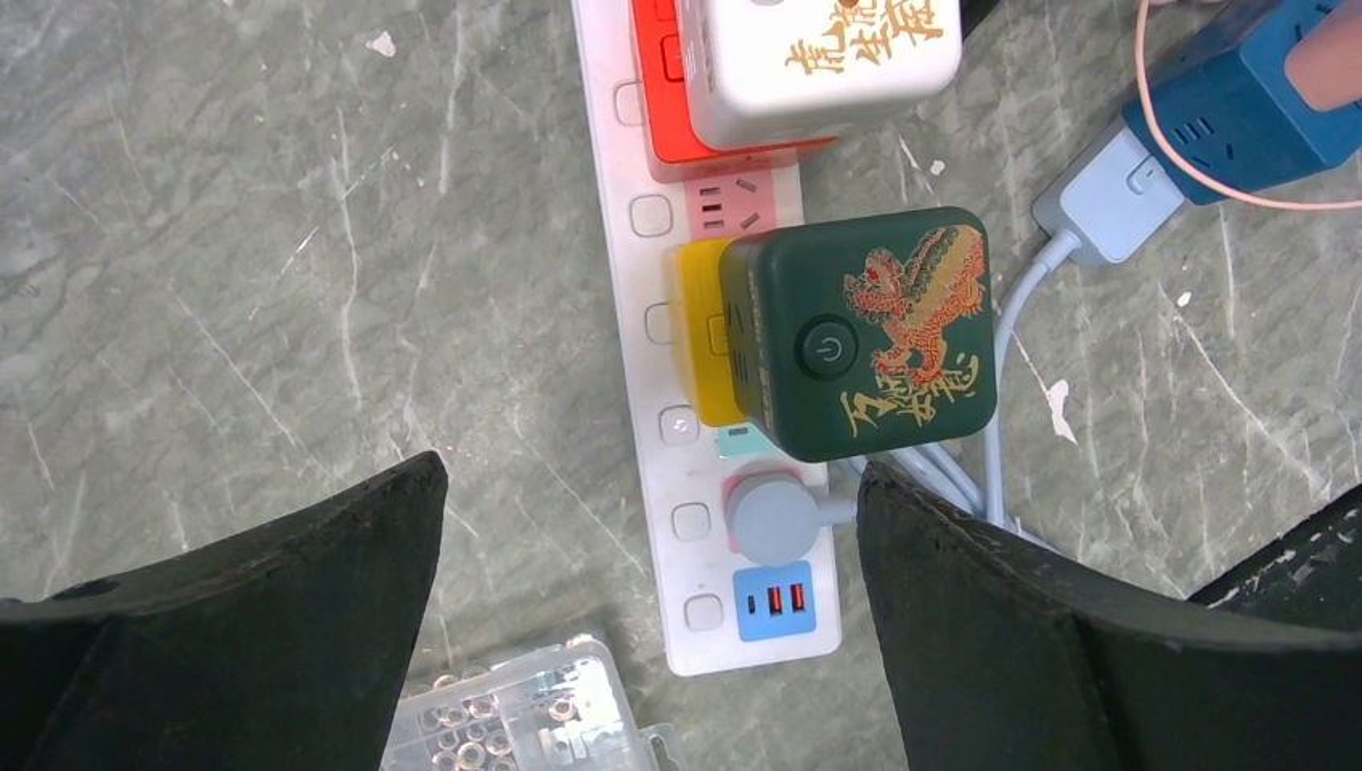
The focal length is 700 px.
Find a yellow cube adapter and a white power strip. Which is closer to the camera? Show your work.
Yellow cube adapter: pixel (693, 261), depth ≈ 21.5 cm
White power strip: pixel (683, 469), depth ≈ 28.9 cm
Compare the depths: 21.5 < 28.9
Closer to the camera: yellow cube adapter
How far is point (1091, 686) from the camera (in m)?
0.065
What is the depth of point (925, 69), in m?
0.153
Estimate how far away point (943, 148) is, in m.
0.327
